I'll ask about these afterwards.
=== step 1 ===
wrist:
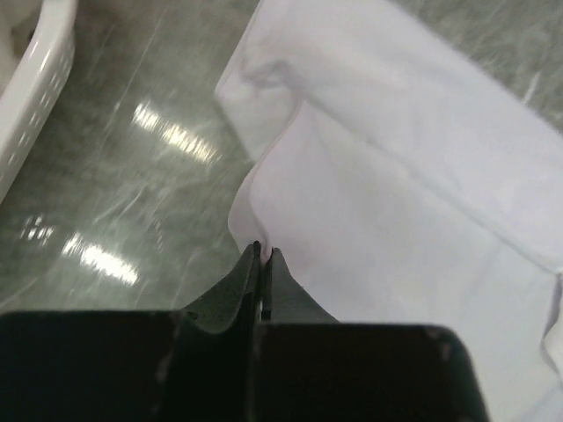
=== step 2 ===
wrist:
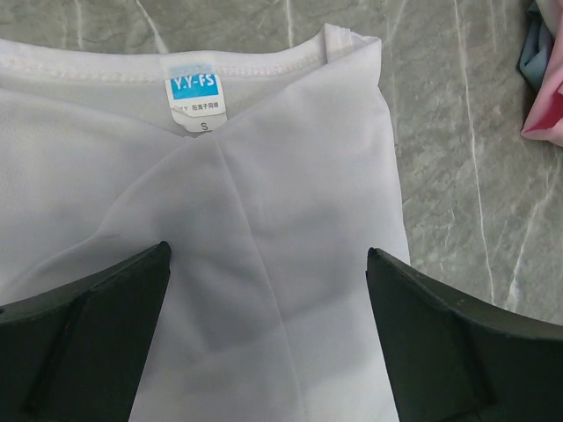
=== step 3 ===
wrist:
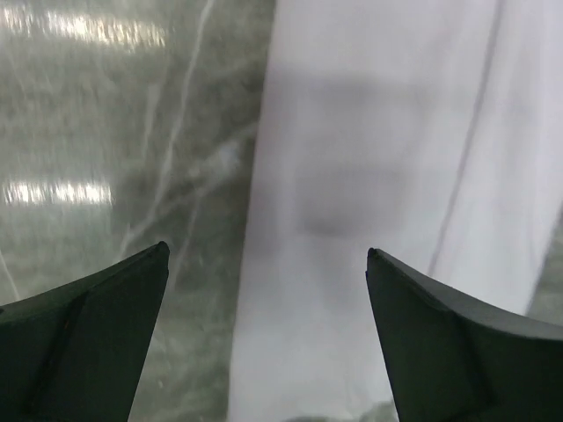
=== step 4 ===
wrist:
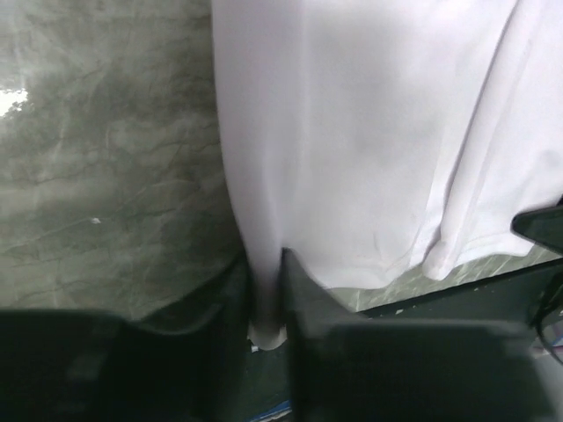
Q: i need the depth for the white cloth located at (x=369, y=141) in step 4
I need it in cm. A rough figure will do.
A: 15 centimetres.
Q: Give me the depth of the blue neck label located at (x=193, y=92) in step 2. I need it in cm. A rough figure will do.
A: 16 centimetres.
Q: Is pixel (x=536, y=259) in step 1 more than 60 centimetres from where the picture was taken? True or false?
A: False.
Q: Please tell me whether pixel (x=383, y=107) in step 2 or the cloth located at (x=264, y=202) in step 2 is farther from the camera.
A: Pixel (x=383, y=107) in step 2.
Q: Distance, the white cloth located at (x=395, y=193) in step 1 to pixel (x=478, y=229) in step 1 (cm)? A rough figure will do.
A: 9 centimetres.
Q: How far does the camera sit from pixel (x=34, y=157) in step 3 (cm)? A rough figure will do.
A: 15 centimetres.
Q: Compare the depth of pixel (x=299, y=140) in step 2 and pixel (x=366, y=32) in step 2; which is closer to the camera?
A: Pixel (x=299, y=140) in step 2.
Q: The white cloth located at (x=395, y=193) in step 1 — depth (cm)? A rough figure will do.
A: 27 centimetres.
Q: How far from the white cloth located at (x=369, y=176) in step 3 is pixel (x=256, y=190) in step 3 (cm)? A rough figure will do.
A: 7 centimetres.
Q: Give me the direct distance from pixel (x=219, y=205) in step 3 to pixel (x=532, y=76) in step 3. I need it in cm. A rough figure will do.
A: 20 centimetres.
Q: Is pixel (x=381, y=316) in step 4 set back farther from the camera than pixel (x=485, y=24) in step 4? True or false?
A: True.
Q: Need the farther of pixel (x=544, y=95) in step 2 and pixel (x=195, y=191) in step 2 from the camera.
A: Pixel (x=544, y=95) in step 2.
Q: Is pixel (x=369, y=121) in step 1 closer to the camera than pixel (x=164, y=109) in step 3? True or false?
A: False.
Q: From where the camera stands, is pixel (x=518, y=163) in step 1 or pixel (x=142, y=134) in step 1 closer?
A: Pixel (x=142, y=134) in step 1.
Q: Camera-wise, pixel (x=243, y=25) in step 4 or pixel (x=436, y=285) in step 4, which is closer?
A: Pixel (x=243, y=25) in step 4.
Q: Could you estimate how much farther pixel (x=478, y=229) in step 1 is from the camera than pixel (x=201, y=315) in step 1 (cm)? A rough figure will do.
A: 22 centimetres.
